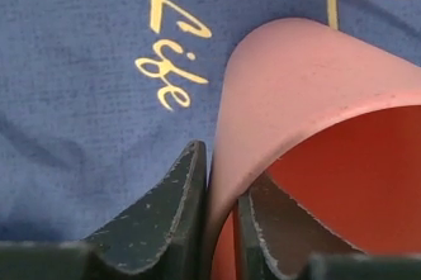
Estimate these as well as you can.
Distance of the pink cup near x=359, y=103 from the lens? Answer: 104 millimetres.
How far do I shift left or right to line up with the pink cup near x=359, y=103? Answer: 30 millimetres right.
